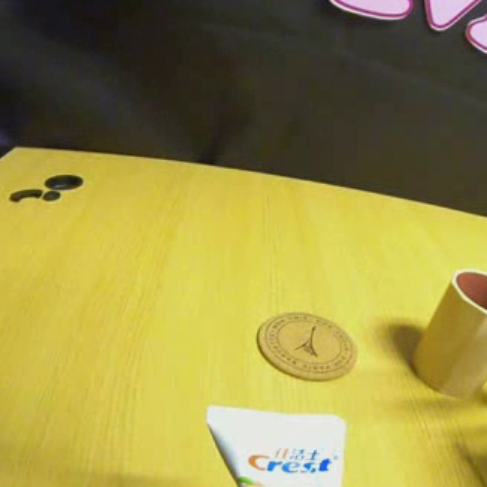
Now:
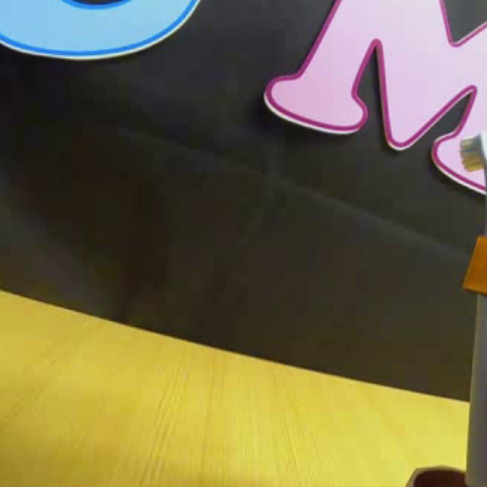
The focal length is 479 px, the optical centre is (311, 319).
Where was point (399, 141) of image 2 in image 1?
[439, 24]
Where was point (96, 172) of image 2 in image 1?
[183, 56]
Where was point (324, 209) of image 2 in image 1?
[377, 76]
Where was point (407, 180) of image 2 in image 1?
[446, 52]
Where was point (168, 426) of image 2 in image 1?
[279, 249]
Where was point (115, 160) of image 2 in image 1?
[199, 45]
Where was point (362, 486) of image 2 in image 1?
[420, 285]
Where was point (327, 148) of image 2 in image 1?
[380, 30]
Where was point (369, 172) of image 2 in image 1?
[415, 46]
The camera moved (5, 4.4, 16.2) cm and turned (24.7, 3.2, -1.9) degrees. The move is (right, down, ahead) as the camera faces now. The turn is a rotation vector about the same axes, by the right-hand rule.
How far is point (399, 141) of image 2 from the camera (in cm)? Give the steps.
Same point in image 1: (439, 24)
Lens distortion: too large to triangulate
Depth by eye ≈ 52.7 cm
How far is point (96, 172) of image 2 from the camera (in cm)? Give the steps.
Same point in image 1: (183, 56)
Lens distortion: too large to triangulate
Depth by eye ≈ 48.9 cm
